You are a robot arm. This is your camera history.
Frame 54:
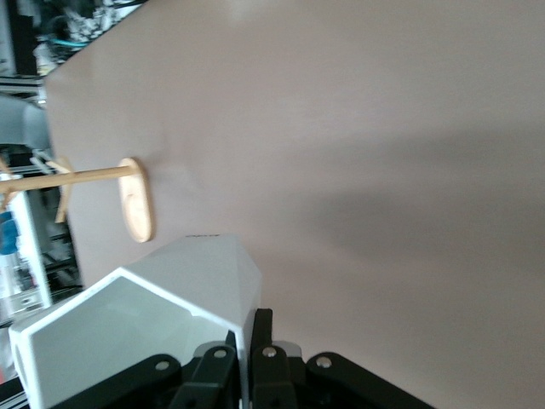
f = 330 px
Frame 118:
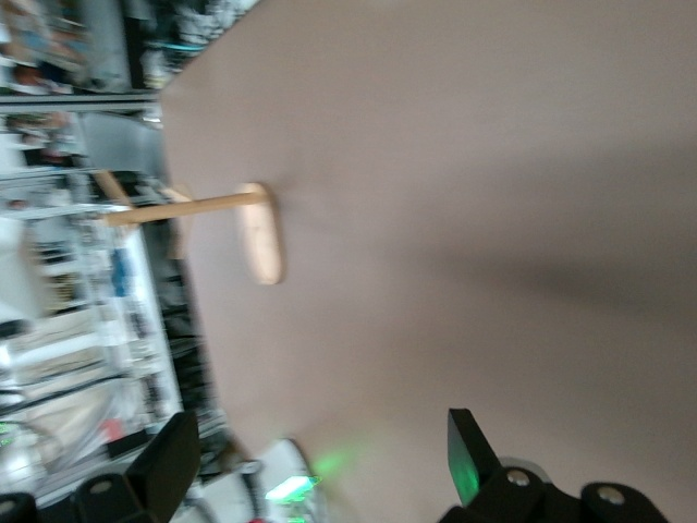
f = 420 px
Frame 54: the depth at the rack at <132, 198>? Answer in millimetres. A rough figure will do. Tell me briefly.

The rack at <132, 198> sits about 841 mm away.

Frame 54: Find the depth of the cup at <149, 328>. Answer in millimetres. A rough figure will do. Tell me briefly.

170 mm.

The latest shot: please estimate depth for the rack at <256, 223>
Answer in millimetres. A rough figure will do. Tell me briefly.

895 mm, roughly.

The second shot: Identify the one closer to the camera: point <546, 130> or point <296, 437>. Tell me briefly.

That would be point <546, 130>.

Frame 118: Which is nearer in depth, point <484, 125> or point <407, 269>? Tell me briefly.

That would be point <484, 125>.

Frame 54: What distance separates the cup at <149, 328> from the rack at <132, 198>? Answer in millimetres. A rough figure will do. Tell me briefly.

My estimate is 740 mm.

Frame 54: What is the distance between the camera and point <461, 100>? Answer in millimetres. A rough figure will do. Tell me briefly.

309 mm.

